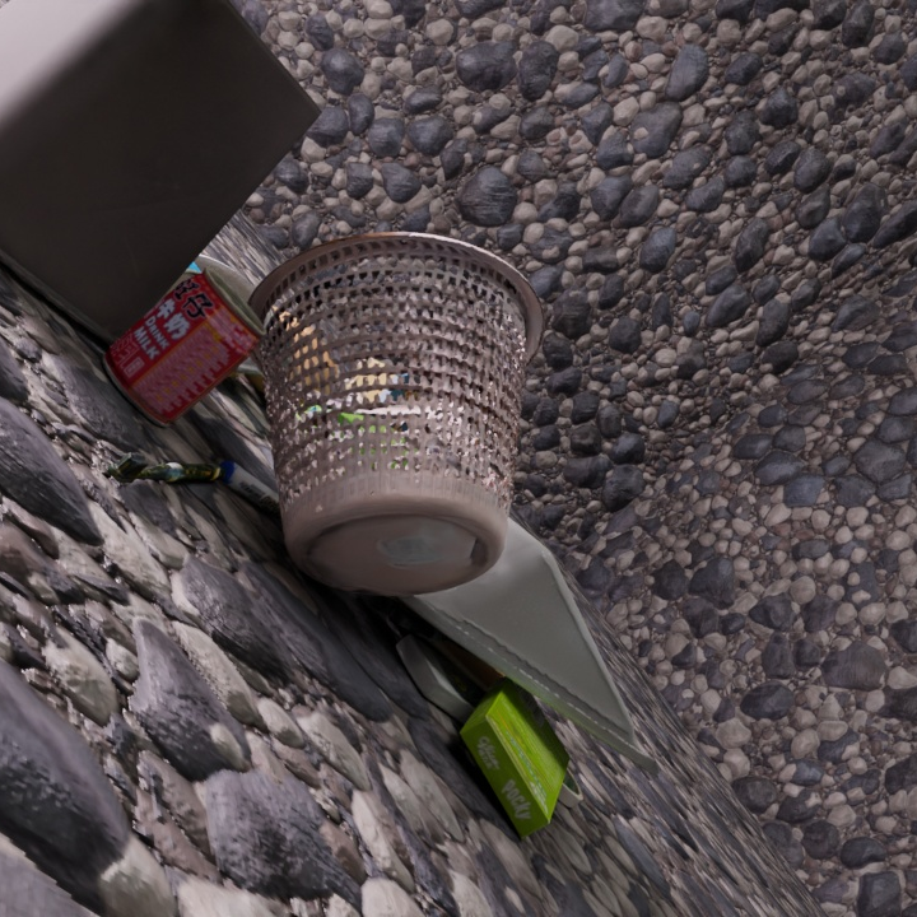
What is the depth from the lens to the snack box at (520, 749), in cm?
87.0
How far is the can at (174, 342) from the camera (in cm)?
77.9
